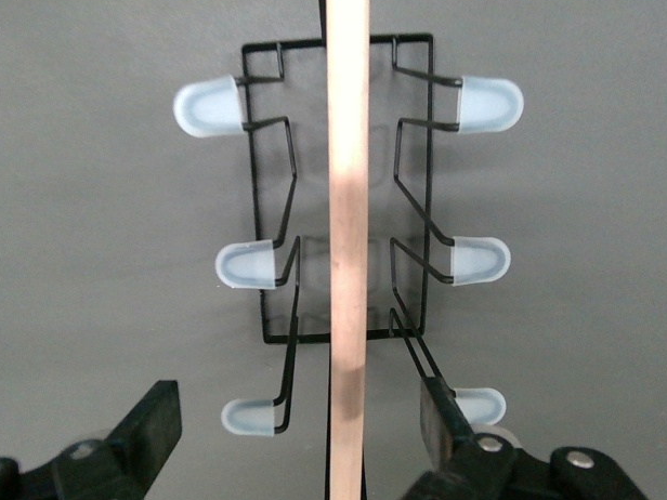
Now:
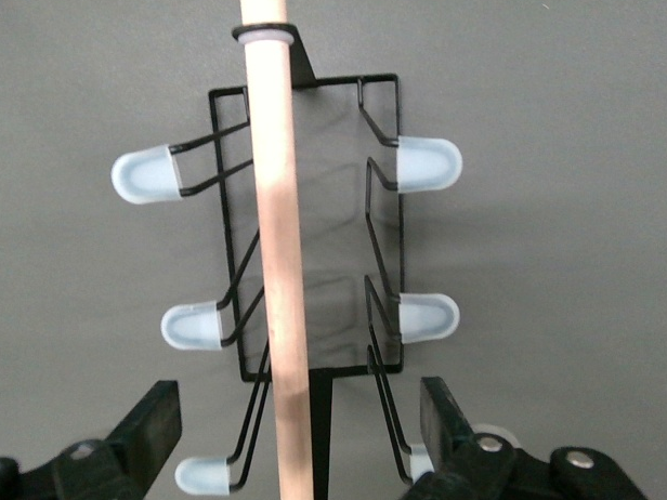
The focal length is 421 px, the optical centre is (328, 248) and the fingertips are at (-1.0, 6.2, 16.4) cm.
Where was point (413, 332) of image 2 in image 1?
[465, 275]
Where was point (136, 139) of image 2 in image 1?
[165, 94]
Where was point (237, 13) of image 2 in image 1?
out of view
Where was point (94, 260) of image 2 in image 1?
[119, 218]
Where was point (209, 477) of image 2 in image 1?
[255, 418]
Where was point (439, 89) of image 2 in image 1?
[471, 51]
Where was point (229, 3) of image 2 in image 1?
out of view
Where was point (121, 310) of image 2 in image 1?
[144, 269]
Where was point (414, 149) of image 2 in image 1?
[477, 90]
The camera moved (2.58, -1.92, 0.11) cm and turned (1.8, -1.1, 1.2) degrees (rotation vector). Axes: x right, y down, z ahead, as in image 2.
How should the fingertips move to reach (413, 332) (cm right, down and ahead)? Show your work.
In image 1: (465, 275)
Lens distortion: small
Corrected for the turn = (465, 275) rotated by (-1.8, 1.1, -1.2) degrees = (475, 286)
Parallax in x = 475 - 413 = 62 px
Pixels from centre = 475 - 328 = 147 px
Depth = (focal length * move right - pixels from centre * move ahead) / parallax = (421 * 2.58 - 147 * 0.11) / 62 = (1086.18 - 16.17) / 62 = 1070.01 / 62 = 17.3 cm
Right of the camera = (x - centre x) * depth / focal length = (413 - 328) * 17.3 / 421 = 3.5 cm
Down from the camera = (y - centre y) * depth / focal length = (332 - 248) * 17.3 / 421 = 3.5 cm
From the fingertips = (right, down, depth) - fingertips = (3.5, 3.5, 17.3) - (-1.0, 6.2, 16.4) = (4.5, -2.7, 0.9) cm
Between the fingers? no
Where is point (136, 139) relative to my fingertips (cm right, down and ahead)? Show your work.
In image 1: (165, 94)
Lens distortion: small
Corrected for the turn = (165, 94) rotated by (-1.8, 1.1, -1.2) degrees = (173, 113)
Parallax in x = 173 - 136 = 37 px
Pixels from centre = 173 - 328 = -155 px
Depth = (focal length * move right - pixels from centre * move ahead) / parallax = (421 * 2.58 - (-155) * 0.11) / 37 = (1086.18 - (-17.05)) / 37 = 1103.23 / 37 = 29.8 cm
Right of the camera = (x - centre x) * depth / focal length = (136 - 328) * 29.8 / 421 = -13.6 cm
Down from the camera = (y - centre y) * depth / focal length = (139 - 248) * 29.8 / 421 = -7.7 cm
From the fingertips = (right, down, depth) - fingertips = (-13.6, -7.7, 29.8) - (-1.0, 6.2, 16.4) = (-12.6, -13.9, 13.4) cm
Between the fingers? no
